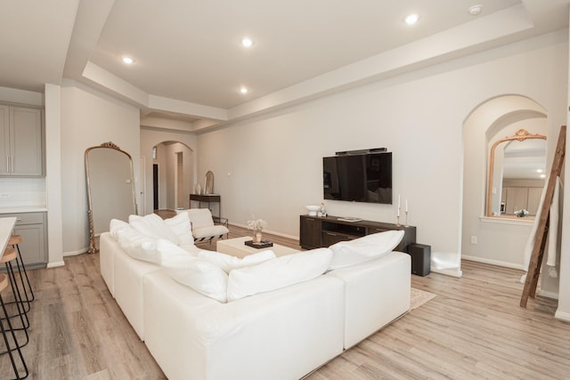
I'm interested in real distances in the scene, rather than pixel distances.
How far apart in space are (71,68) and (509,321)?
611 centimetres

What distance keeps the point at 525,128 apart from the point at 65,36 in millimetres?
5966

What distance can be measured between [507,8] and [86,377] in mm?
5026

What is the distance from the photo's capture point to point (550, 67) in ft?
10.6

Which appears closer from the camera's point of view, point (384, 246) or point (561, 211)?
point (384, 246)

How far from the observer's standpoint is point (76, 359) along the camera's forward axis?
2.10 metres

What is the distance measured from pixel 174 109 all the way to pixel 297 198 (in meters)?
3.50

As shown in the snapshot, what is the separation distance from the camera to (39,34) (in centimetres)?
278

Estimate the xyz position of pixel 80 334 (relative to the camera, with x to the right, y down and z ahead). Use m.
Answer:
(-1.69, 1.19, 2.45)

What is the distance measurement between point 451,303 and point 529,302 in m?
0.83

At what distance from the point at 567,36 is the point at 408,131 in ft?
6.14

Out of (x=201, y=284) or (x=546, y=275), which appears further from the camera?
(x=546, y=275)

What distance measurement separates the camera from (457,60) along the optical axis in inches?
153

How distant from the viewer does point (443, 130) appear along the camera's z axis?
4035mm

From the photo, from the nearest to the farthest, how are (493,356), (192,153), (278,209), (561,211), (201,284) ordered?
(201,284) < (493,356) < (561,211) < (278,209) < (192,153)

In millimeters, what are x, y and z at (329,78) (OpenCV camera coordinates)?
(774, -1917, 5090)

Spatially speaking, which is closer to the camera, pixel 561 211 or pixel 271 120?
pixel 561 211

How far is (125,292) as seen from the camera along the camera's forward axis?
2537mm

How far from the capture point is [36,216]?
13.6 feet

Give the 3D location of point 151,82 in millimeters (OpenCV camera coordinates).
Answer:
(-2525, -2044, 5605)

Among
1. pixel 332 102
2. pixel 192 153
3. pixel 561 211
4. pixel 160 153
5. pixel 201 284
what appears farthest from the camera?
pixel 160 153

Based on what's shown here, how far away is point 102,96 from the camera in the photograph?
5375mm

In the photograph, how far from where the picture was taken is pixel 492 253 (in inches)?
181
